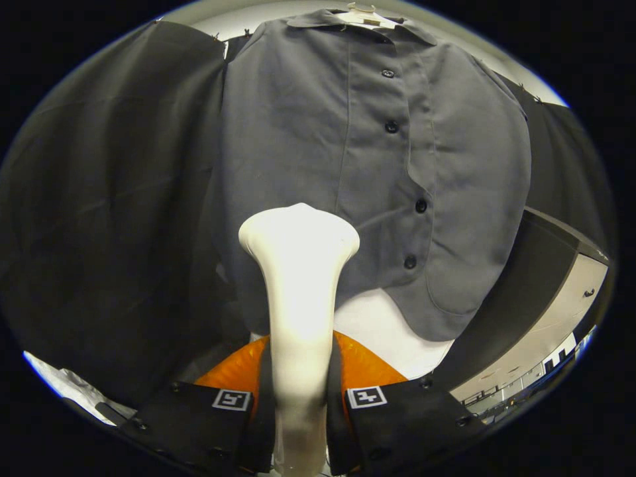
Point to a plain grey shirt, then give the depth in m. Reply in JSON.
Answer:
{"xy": [375, 171], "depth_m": 0.217}

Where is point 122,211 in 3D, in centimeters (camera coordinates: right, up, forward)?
(-57.0, 10.1, 44.1)

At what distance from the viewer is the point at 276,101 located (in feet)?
0.627

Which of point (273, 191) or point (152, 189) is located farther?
point (152, 189)

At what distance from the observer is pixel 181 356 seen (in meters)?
0.673

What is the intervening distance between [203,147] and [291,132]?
83.8cm

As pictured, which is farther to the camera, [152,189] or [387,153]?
[152,189]

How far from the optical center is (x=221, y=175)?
211mm

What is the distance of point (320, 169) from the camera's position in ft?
0.719

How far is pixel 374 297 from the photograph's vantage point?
0.251m

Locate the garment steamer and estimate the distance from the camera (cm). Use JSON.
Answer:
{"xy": [299, 277], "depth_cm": 12.4}

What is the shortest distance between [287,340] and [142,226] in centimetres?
70.4

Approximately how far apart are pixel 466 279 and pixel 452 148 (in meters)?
0.187

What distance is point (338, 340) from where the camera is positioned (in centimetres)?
12.4

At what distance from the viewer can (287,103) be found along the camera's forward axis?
19.3cm

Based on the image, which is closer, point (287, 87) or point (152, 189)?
point (287, 87)

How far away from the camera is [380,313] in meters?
0.248

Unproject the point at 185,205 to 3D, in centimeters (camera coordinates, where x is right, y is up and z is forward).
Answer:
(-52.6, 15.8, 74.7)

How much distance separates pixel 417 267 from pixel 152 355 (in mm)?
911
